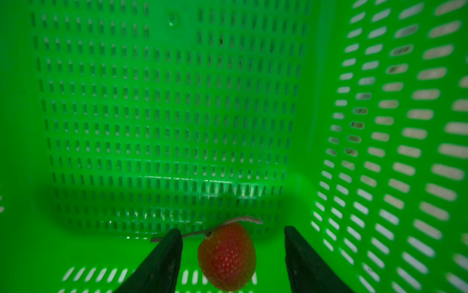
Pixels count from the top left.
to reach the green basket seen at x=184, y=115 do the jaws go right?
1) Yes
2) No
2) No
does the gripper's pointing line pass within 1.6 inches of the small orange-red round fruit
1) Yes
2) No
1) Yes
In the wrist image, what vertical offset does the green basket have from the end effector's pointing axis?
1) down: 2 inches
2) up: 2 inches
2) up: 2 inches
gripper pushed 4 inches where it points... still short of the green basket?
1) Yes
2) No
2) No
